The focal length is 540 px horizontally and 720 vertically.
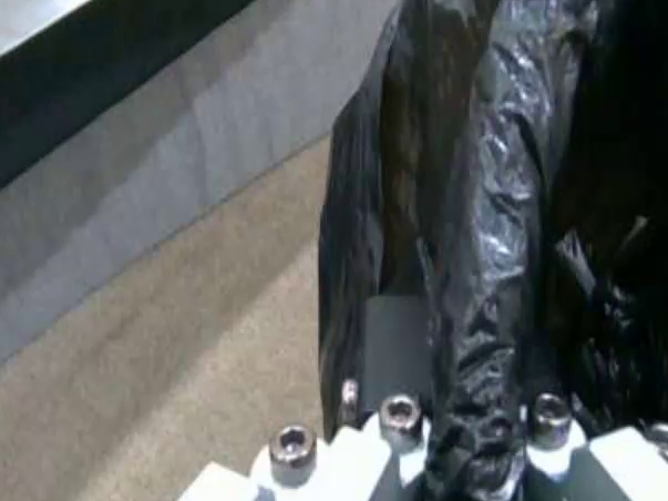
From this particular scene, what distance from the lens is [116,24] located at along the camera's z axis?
357mm

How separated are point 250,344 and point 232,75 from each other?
0.191 metres

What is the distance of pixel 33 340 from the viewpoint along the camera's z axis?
1.750ft

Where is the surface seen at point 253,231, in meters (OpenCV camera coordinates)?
(-0.085, -0.015, 0.591)

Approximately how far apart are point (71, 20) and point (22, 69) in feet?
0.111

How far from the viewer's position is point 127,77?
394mm

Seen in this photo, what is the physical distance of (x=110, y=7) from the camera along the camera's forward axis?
0.343 meters

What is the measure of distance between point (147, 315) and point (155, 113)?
0.148 meters

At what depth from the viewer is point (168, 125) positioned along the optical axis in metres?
0.512

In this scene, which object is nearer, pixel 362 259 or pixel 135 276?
pixel 362 259

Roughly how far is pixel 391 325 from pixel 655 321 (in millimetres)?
150

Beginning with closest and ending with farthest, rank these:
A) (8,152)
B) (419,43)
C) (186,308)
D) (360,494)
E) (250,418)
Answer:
(360,494) → (419,43) → (8,152) → (250,418) → (186,308)

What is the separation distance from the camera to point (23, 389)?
51.0 centimetres

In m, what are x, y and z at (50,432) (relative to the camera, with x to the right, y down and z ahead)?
(-0.245, 0.119, 0.488)

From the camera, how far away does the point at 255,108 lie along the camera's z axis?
565 millimetres

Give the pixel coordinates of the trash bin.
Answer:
(491,140)

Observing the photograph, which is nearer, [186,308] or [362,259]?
[362,259]

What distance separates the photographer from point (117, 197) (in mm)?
517
